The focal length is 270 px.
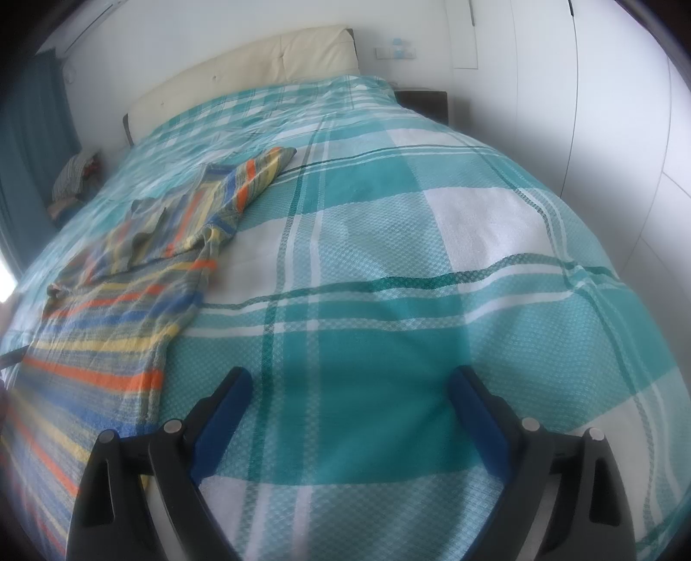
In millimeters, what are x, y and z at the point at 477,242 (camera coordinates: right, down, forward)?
(73, -31, 136)

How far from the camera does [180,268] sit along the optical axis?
0.562ft

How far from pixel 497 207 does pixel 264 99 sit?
4.597 ft

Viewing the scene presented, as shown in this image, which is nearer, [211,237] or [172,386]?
[172,386]

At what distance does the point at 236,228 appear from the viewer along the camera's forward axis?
19.6 centimetres

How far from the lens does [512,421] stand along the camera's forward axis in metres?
0.064

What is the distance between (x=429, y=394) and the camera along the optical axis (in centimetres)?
9.5

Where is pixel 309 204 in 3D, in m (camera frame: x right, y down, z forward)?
(-0.031, -0.071, 0.196)

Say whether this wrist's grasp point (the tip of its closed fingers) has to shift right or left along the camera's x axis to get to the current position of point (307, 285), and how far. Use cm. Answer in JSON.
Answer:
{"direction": "left", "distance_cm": 2.3}

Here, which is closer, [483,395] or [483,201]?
[483,395]

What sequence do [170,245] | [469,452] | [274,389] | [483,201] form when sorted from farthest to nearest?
[170,245], [483,201], [274,389], [469,452]

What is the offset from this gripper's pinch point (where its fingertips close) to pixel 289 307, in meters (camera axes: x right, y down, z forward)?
(-0.031, -0.031, 0.002)

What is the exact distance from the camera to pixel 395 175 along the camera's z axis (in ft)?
0.651

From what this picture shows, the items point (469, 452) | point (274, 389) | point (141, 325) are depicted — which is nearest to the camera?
point (469, 452)

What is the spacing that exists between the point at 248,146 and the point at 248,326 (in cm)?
41.6

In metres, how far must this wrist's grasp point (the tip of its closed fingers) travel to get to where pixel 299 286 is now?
0.051

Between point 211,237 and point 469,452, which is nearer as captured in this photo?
point 469,452

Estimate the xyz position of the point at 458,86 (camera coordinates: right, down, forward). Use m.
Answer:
(0.718, -1.378, 1.217)

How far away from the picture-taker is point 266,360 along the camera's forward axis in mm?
112

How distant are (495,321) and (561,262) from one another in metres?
0.071

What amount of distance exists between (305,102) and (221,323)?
1222 millimetres

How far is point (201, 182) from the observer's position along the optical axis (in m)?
0.295

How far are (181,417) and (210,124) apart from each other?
1.489 metres

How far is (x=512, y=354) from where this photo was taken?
92 millimetres

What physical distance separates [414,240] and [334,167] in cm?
13.7

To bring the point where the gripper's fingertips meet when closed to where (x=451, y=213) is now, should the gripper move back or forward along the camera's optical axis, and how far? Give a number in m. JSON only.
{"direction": "forward", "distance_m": 0.026}

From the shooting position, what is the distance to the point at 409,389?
0.316ft
